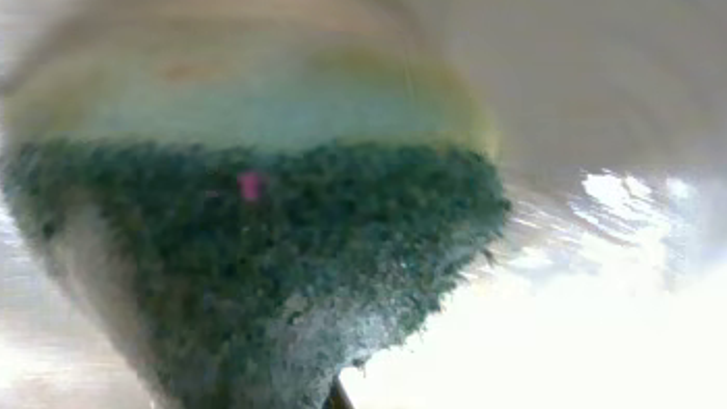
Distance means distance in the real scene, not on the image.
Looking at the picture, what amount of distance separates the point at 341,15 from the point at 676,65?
1.84 inches

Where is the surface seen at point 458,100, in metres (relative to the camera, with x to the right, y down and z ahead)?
(0.011, -0.013, 0.084)

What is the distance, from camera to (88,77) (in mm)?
69

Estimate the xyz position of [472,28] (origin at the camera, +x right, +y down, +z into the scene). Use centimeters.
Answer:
(1.3, -2.1, 8.2)

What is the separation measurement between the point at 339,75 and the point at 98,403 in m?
0.057

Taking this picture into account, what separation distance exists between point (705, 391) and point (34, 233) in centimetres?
11.1

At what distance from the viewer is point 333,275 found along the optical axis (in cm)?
7.0

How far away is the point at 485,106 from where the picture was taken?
8.7 centimetres

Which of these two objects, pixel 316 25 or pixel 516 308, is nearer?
pixel 316 25

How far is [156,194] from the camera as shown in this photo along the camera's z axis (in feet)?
0.220

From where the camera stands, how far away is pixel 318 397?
7.2 centimetres

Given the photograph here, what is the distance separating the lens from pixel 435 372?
0.107 metres

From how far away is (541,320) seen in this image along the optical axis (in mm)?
107

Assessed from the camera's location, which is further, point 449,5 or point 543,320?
point 543,320

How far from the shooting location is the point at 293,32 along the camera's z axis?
0.243 feet

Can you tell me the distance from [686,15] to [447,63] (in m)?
0.033

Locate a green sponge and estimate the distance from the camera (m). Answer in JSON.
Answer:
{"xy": [260, 254], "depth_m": 0.068}
